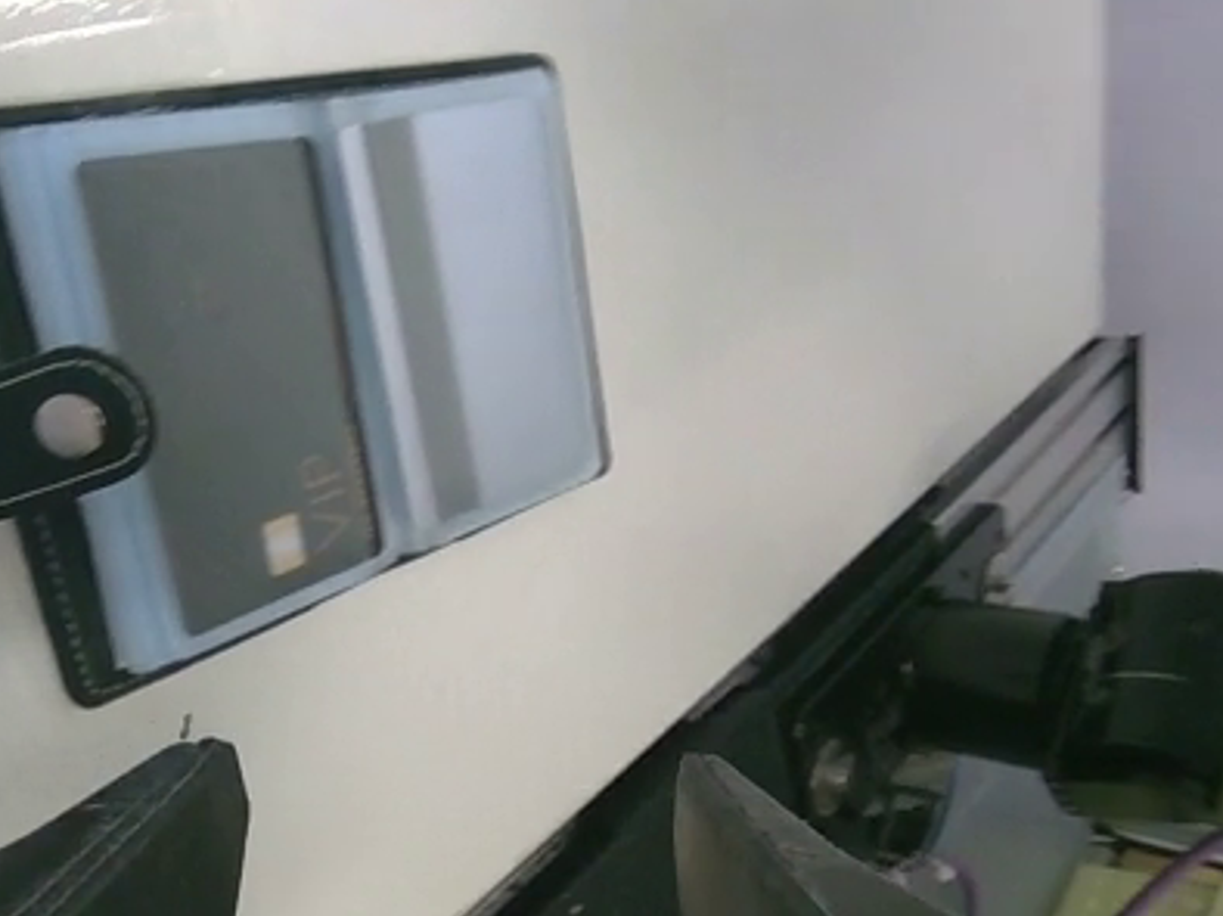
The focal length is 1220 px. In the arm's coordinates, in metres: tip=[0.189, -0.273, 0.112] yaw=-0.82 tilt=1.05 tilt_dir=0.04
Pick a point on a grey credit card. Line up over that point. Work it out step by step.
Grey credit card: at (206, 234)
Spot straight below the gripper: (40, 656)
Error right in the image ≈ 0.031 m
Error up in the image ≈ 0.075 m
Image right, in the arm's axes = (cos(yaw), sin(yaw)) = (cos(-0.82), sin(-0.82)) = (0.682, -0.731)
Image up, in the arm's axes = (-sin(yaw), cos(yaw)) = (0.731, 0.682)
Move = error right * image right + error up * image up = 0.031 * (0.682, -0.731) + 0.075 * (0.731, 0.682) = (0.076, 0.028) m
Target = tip + move = (0.189, -0.273) + (0.076, 0.028) = (0.265, -0.245) m
Distance to move = sqrt(0.076^2 + 0.028^2) = 0.081 m
Lined up before moving (within 0.02 m)? 0.081 >= 0.02, so no
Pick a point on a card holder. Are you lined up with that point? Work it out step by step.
Card holder: at (296, 299)
Spot straight below the gripper: (40, 656)
Error right in the image ≈ 0.052 m
Error up in the image ≈ 0.065 m
Image right, in the arm's axes = (cos(yaw), sin(yaw)) = (cos(-0.82), sin(-0.82)) = (0.682, -0.731)
Image up, in the arm's axes = (-sin(yaw), cos(yaw)) = (0.731, 0.682)
Move = error right * image right + error up * image up = 0.052 * (0.682, -0.731) + 0.065 * (0.731, 0.682) = (0.083, 0.006) m
Target = tip + move = (0.189, -0.273) + (0.083, 0.006) = (0.272, -0.267) m
Distance to move = sqrt(0.083^2 + 0.006^2) = 0.083 m
Lined up (within 0.02 m)? 0.083 >= 0.02, so no
